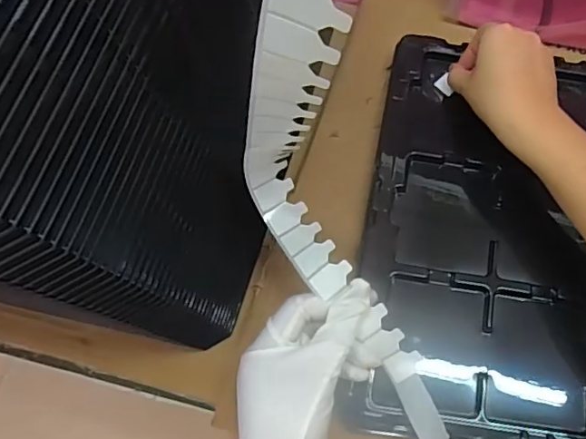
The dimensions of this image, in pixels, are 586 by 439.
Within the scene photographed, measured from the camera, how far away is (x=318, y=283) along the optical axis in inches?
14.29

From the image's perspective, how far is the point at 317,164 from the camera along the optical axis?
1.602 feet

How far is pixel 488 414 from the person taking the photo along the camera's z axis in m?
0.368

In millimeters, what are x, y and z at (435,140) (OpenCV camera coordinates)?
(126, -69, 452)

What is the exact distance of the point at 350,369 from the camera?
35.9cm

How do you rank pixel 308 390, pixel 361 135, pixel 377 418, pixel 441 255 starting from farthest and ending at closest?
pixel 361 135 > pixel 441 255 > pixel 377 418 > pixel 308 390

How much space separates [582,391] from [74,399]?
1.015 metres

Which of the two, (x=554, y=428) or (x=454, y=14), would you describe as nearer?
(x=554, y=428)

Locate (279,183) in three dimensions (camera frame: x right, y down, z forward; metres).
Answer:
(-0.005, -0.025, 0.386)

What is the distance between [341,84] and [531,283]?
0.251 metres

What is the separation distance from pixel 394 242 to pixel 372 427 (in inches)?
5.49

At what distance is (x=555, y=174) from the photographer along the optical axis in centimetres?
34.2

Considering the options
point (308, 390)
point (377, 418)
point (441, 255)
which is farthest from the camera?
point (441, 255)

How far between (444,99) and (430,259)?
146 millimetres

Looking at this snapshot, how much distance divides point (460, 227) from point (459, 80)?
0.123 meters

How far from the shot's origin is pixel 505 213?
41.5 centimetres

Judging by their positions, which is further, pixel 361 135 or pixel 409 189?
pixel 361 135

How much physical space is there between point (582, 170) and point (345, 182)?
0.212 meters

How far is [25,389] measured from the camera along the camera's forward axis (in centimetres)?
118.0

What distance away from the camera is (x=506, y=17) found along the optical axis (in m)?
0.463

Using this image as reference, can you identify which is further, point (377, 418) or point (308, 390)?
point (377, 418)

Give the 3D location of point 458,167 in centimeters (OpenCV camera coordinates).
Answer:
(14.1, -4.4, 43.4)

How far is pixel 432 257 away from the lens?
0.419 metres
